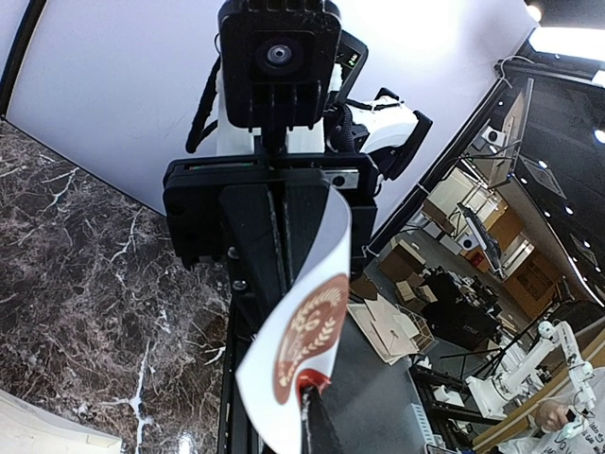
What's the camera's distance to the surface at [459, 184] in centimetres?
480
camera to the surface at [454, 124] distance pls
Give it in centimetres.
68
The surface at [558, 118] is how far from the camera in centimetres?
282
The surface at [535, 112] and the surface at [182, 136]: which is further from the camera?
surface at [535, 112]
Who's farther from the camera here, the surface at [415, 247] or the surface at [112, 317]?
surface at [415, 247]
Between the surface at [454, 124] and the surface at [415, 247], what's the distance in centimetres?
335
